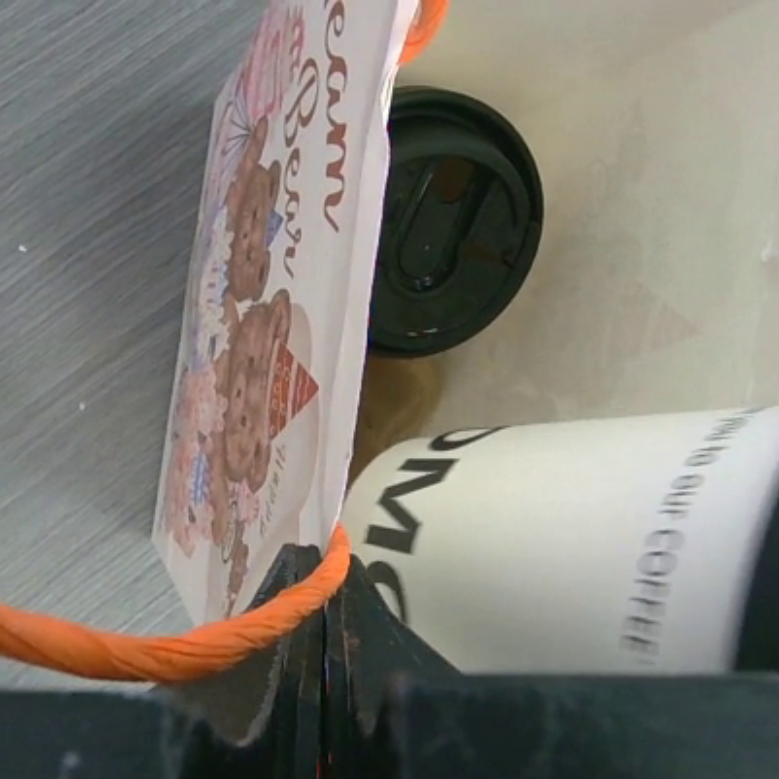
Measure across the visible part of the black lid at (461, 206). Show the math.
True span ≈ 7.8 cm
Opposite edges: (448, 349), (472, 99)
Apparent span = √((472 - 448)² + (349 - 99)²) = 251 px
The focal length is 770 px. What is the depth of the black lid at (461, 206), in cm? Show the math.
Distance = focal length × true span / apparent span = 770 × 7.8 / 251 = 23.9 cm
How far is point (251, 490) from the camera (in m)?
0.183
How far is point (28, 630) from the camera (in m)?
0.091
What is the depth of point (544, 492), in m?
0.138
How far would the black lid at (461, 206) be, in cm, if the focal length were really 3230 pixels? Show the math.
Distance = focal length × true span / apparent span = 3230 × 7.8 / 251 = 100.4 cm
